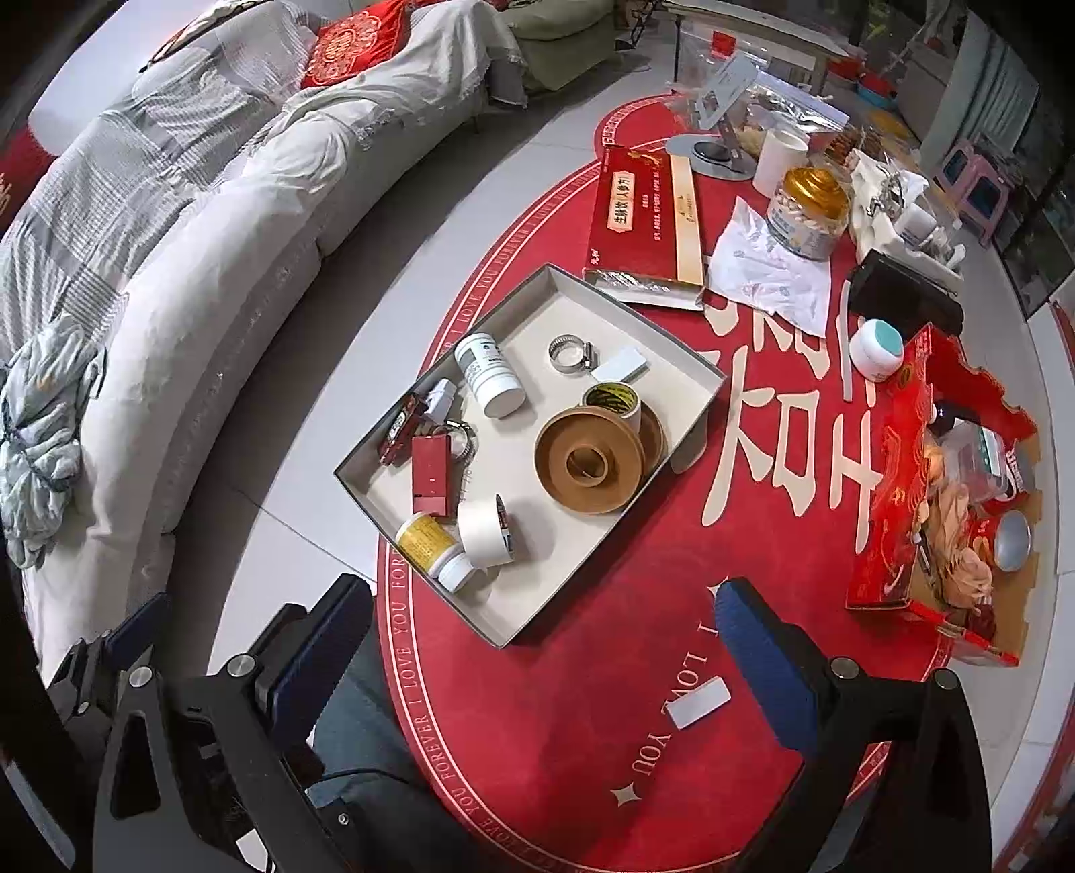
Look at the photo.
- If a cursor moved straight across the picture from left to right, would it pass the yellow-labelled bottle at pixel column 431, row 548 before the small white tag at pixel column 699, row 702?
= yes
- To push the small white tag at pixel column 699, row 702 aside, should the gripper travel along the right or left part of the frame?
= right
- If a banner gradually covered the image from the top down, which of the white tape roll at pixel column 486, row 532 or the white bottle at pixel column 489, row 376 would be hidden first?
= the white bottle
